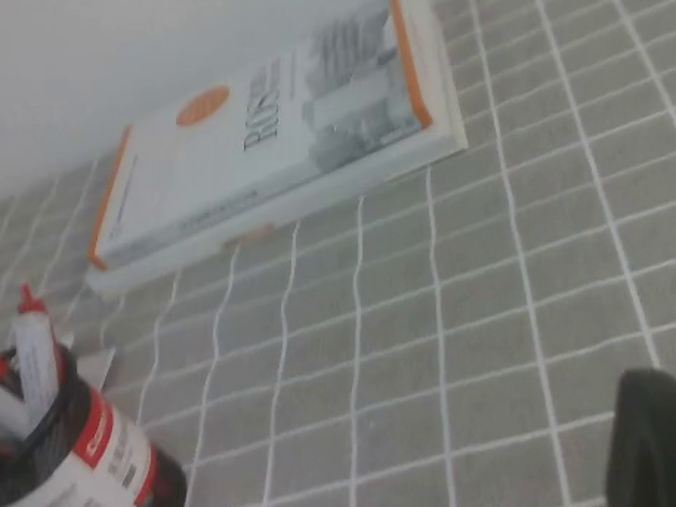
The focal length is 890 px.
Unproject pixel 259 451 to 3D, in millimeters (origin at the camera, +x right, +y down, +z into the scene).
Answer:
(-40, 102, 456)

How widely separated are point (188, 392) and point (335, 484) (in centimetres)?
13.9

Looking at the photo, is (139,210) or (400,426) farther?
(139,210)

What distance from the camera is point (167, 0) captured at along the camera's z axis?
77.9 centimetres

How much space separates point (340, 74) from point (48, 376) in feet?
1.115

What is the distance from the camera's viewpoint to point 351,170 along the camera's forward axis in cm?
58.9

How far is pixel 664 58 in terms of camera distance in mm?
536

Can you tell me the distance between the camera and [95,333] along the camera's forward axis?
24.55 inches

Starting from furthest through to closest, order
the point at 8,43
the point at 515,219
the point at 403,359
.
the point at 8,43 > the point at 515,219 > the point at 403,359

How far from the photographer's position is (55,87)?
32.95 inches

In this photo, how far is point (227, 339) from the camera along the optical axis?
543 millimetres

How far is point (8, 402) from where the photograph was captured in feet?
1.425

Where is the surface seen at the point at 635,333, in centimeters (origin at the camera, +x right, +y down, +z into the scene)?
(13.2, 3.6, 39.7)

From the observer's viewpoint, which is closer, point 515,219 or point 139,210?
point 515,219

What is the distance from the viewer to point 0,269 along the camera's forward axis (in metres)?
0.782

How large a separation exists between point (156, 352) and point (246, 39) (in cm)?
34.7

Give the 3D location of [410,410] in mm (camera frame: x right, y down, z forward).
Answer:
(35, 76, 428)

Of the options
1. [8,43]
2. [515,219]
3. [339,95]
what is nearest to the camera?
[515,219]

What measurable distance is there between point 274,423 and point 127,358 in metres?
0.155

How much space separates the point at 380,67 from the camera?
2.050ft

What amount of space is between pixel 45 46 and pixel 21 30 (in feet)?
0.077

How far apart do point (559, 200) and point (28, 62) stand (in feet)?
1.768
